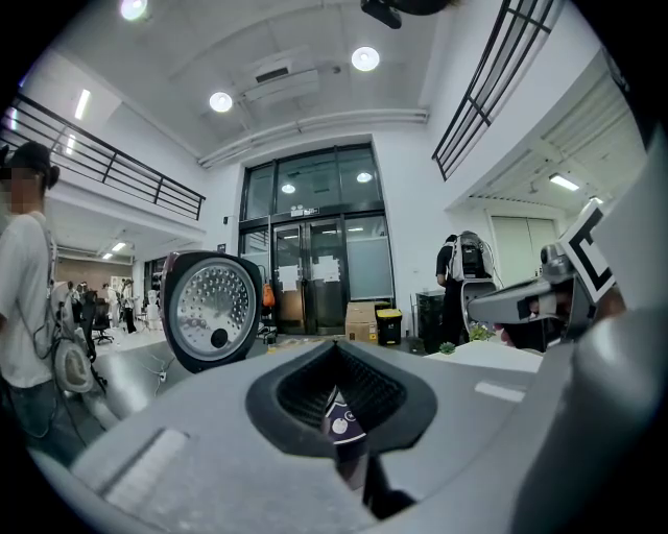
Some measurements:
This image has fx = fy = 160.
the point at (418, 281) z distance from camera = 2685 millimeters.
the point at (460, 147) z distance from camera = 1878 millimeters.
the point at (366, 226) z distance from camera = 3227 millimeters.
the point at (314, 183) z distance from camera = 3530 millimeters.
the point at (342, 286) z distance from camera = 3153 millimeters.
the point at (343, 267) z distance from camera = 3179 millimeters.
